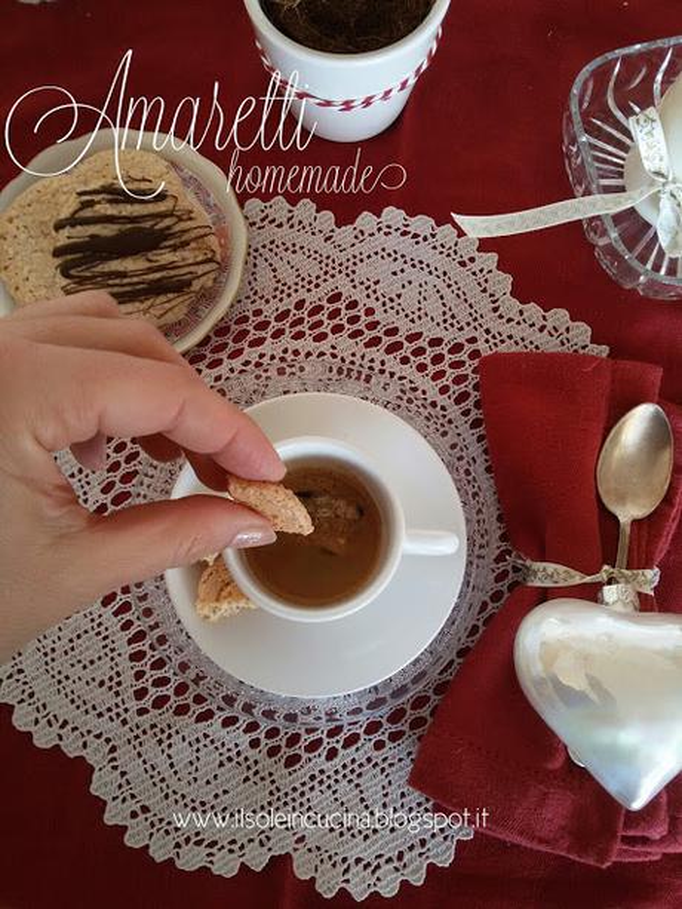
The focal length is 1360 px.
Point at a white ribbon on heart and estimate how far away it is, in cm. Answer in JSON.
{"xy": [578, 577], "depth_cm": 51.0}
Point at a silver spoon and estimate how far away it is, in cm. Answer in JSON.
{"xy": [632, 484], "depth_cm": 52.2}
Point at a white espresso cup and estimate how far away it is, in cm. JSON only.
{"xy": [389, 531], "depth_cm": 50.5}
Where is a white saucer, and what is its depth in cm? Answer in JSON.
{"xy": [377, 622], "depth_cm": 50.8}
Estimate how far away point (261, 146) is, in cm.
56.9
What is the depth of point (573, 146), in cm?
56.2
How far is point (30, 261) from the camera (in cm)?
53.8
